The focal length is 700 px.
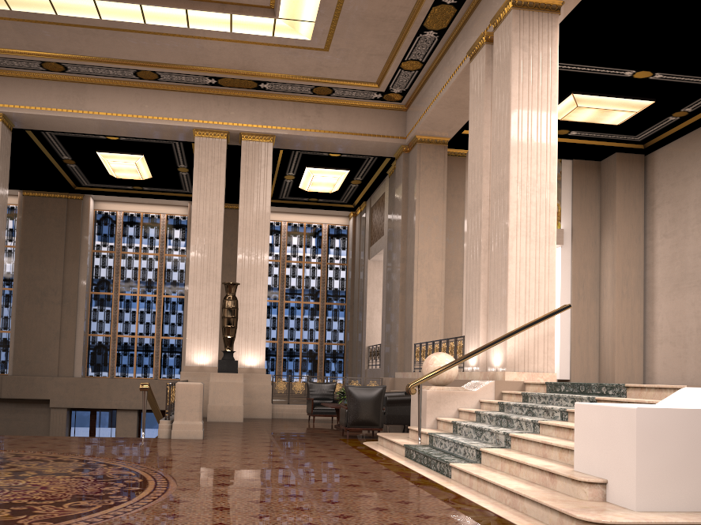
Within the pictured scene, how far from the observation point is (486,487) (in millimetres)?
5678

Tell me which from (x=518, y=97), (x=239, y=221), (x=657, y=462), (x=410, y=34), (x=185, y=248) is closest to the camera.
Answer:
(x=657, y=462)

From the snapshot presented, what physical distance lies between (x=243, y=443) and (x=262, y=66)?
28.1 ft

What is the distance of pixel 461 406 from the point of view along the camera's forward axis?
30.3 feet

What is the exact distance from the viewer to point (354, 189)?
68.9 feet

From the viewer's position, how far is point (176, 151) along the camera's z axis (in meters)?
17.8

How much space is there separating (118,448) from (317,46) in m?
8.84

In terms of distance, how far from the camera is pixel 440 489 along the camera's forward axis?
593cm

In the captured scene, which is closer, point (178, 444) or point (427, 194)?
point (178, 444)

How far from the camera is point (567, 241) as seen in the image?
55.6ft

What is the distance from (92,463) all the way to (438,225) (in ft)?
33.9

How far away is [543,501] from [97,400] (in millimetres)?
18359

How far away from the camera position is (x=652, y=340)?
52.1 ft

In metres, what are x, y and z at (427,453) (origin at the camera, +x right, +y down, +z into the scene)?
(0.84, 2.07, 7.39)

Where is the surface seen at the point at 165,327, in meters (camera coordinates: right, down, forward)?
(-5.94, 2.07, 22.11)

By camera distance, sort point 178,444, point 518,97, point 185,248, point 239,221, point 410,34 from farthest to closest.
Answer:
point 185,248
point 239,221
point 410,34
point 518,97
point 178,444

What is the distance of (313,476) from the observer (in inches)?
253

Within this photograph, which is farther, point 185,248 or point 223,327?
point 185,248

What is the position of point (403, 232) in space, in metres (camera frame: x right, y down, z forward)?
(1.21, -0.68, 16.24)

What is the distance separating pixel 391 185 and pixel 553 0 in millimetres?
8285

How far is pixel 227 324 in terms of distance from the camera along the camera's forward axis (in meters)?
13.8

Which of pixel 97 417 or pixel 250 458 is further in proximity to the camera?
pixel 97 417

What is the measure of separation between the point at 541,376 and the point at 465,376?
1678 mm
